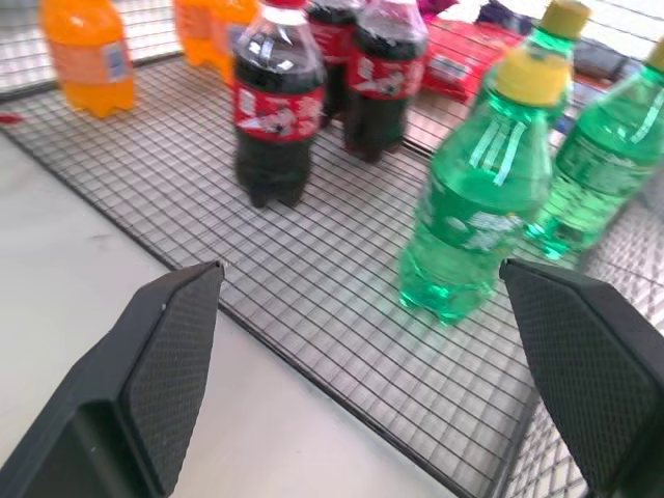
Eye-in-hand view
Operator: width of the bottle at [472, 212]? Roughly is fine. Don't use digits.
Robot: six centimetres
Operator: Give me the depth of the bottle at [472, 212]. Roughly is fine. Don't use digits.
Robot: nineteen centimetres
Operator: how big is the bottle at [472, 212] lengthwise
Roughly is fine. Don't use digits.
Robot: fifteen centimetres
